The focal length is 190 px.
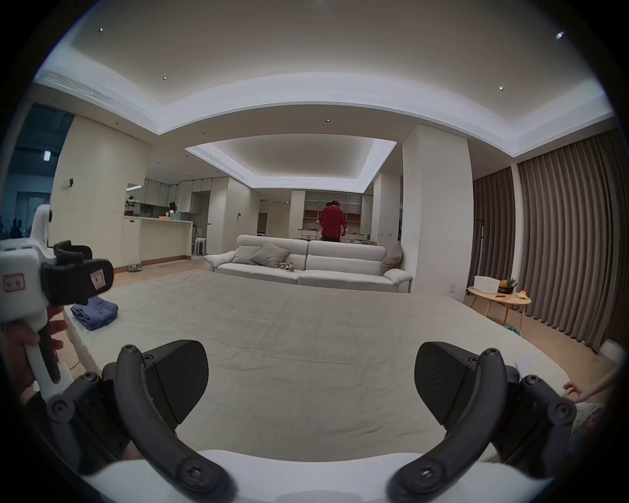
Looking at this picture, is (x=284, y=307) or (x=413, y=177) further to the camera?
(x=413, y=177)

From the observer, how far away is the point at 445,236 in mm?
1822

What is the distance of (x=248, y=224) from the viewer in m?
6.35

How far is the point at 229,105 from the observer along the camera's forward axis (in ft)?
5.94

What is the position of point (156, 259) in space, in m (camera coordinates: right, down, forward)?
(-3.382, 0.173, 3.023)

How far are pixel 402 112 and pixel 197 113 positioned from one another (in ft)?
9.14

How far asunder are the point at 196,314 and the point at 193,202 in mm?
5752

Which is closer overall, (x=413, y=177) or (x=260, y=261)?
(x=413, y=177)

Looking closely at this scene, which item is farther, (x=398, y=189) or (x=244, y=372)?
(x=398, y=189)

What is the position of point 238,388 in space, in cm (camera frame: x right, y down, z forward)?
(-16.9, 30.2, 31.5)

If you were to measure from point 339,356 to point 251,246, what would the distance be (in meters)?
2.46

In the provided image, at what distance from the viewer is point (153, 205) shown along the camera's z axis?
4511mm

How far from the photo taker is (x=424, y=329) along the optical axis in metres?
0.64

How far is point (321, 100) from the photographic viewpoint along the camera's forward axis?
1.71 m

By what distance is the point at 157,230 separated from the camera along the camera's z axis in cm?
294.2

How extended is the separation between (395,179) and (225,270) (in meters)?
3.78

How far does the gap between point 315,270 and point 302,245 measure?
0.50 metres

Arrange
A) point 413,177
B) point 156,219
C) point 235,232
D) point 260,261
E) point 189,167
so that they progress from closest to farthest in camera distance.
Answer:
point 413,177 < point 260,261 < point 156,219 < point 189,167 < point 235,232

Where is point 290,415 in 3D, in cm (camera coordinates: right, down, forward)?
(-4.7, 31.8, 26.9)

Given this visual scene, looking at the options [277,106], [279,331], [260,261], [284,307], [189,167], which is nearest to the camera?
[279,331]

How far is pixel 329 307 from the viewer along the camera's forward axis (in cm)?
87.5

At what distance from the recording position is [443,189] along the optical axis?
178.1 centimetres

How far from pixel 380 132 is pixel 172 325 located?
2918mm
